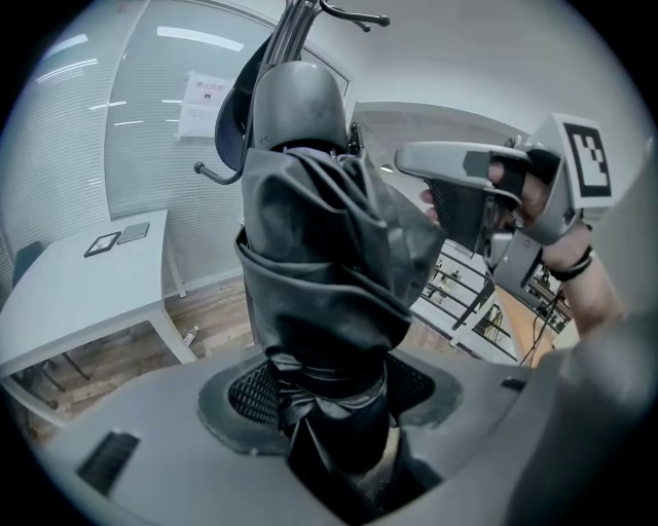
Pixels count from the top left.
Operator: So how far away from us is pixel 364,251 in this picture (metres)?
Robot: 0.066 metres.
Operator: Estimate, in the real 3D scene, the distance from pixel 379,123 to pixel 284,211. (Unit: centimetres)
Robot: 392.4 centimetres.
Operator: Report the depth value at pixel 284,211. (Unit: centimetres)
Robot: 6.0 centimetres.
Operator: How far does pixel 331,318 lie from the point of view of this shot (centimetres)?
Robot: 6.7 centimetres.
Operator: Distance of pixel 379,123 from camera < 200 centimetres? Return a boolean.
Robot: False
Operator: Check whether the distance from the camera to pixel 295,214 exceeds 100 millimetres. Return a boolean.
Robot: False
